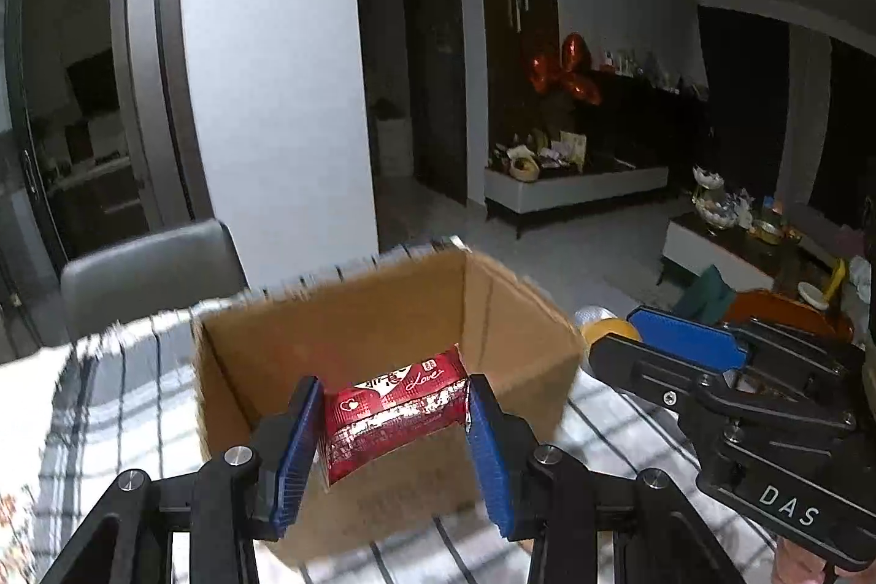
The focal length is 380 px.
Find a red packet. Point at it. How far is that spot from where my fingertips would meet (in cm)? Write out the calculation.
Where the fingertips would meet: pixel (391, 387), depth ≈ 13.1 cm
Red packet: pixel (393, 414), depth ≈ 10.8 cm
Ahead = object depth - fingertip depth = 10.8 - 13.1 = -2.3 cm
Right of the fingertips ≈ 0.1 cm
Down from the fingertips ≈ 0.3 cm
Straight-line distance = sqrt(ahead^2 + right^2 + down^2) = sqrt((-2.3)^2 + 0.1^2 + 0.3^2) = 2.3 cm
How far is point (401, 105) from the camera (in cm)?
328.9
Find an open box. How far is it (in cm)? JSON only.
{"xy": [396, 312], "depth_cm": 31.9}
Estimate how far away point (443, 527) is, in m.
0.253
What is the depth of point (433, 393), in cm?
11.2
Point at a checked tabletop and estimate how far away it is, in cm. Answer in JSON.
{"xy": [107, 400], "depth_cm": 37.1}
